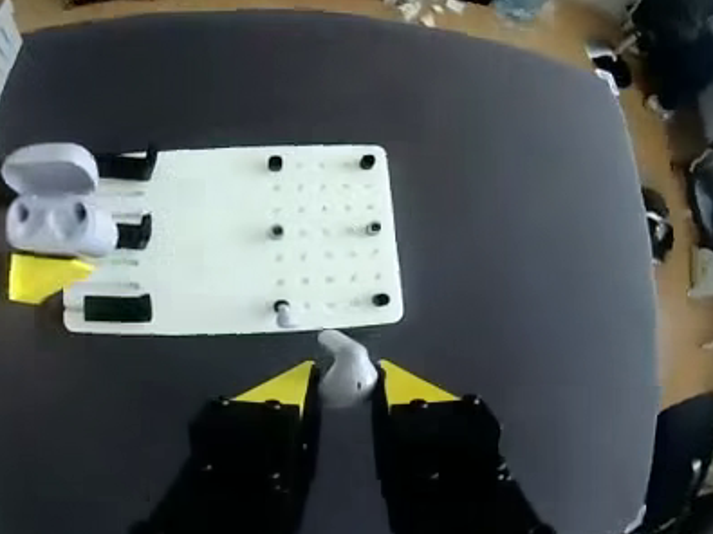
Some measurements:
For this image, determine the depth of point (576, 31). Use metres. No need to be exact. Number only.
1.49
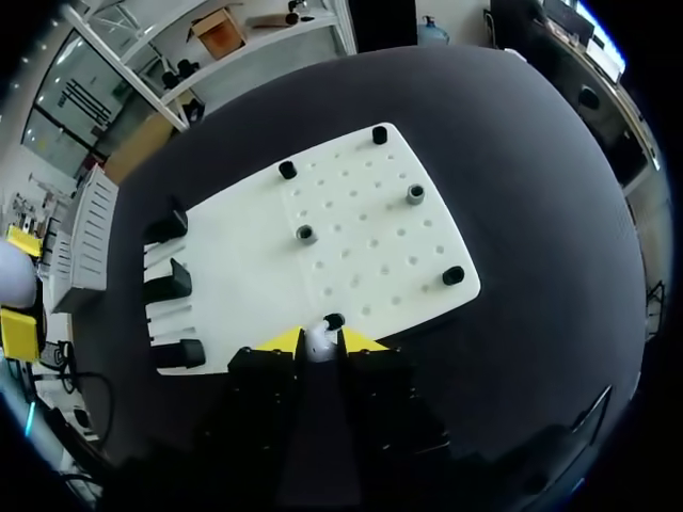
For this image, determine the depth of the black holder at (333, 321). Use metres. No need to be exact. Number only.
0.13
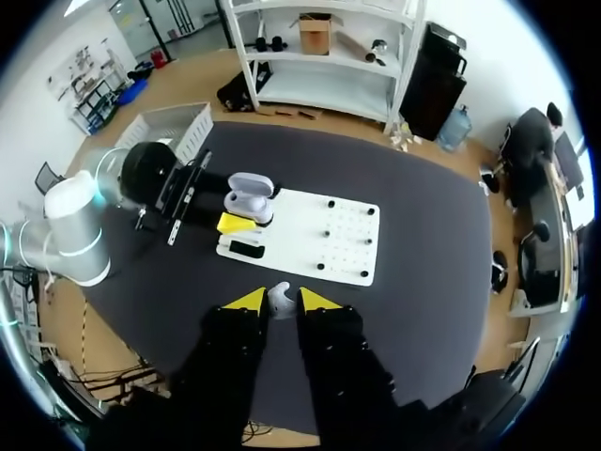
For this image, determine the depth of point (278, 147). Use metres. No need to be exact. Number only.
0.45
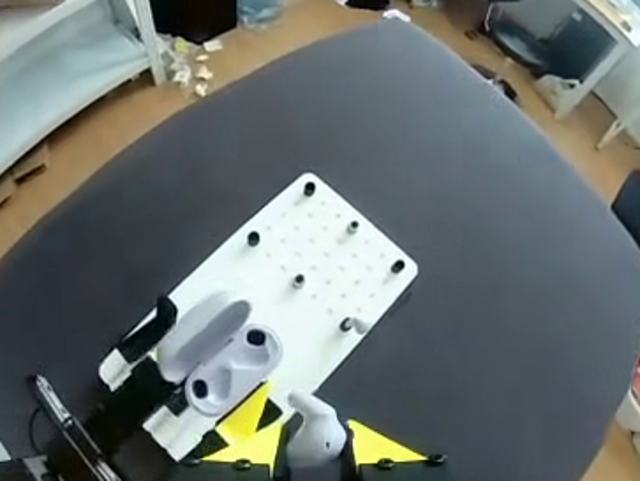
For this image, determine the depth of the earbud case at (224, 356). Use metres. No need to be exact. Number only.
0.15
